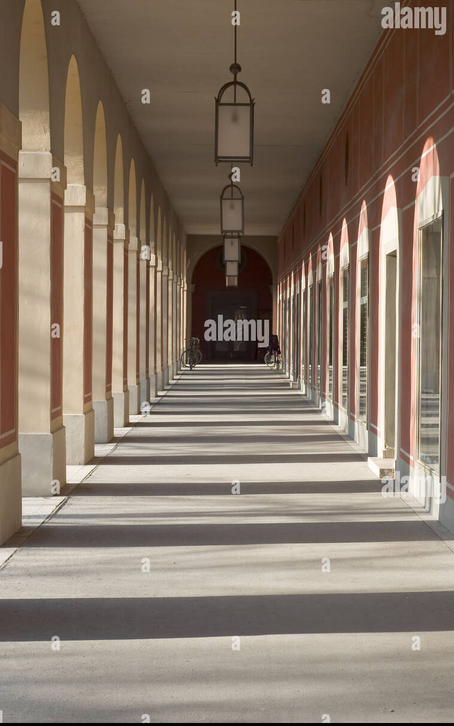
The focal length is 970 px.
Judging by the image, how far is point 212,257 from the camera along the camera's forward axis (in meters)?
45.4

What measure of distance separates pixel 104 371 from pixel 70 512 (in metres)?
5.18

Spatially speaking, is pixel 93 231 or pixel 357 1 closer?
pixel 357 1

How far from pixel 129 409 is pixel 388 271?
699 cm

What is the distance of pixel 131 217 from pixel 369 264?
663 centimetres

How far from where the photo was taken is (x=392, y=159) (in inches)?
430

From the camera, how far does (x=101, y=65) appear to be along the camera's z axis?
1267 cm

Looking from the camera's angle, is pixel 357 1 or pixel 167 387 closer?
pixel 357 1

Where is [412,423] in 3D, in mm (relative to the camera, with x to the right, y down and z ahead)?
(1803, 587, 9469)

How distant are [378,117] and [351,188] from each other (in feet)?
9.74

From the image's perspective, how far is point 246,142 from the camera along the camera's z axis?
29.8 feet

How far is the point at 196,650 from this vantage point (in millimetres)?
4679

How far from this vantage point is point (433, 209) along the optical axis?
844 cm

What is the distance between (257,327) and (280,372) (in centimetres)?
1058

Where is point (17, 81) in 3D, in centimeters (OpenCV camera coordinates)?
(-165, -222, 768)

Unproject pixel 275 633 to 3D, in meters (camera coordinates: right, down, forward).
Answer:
(0.25, 1.37, 4.96)

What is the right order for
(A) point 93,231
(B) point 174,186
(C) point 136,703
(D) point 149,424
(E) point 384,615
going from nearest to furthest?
(C) point 136,703 < (E) point 384,615 < (A) point 93,231 < (D) point 149,424 < (B) point 174,186

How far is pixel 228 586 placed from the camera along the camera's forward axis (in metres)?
5.93

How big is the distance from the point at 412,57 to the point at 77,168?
4.00 metres

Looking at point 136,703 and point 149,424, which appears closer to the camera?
point 136,703

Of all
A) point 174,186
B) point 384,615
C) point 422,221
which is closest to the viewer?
point 384,615

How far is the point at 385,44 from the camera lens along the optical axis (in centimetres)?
1145

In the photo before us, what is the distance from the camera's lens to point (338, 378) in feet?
55.3
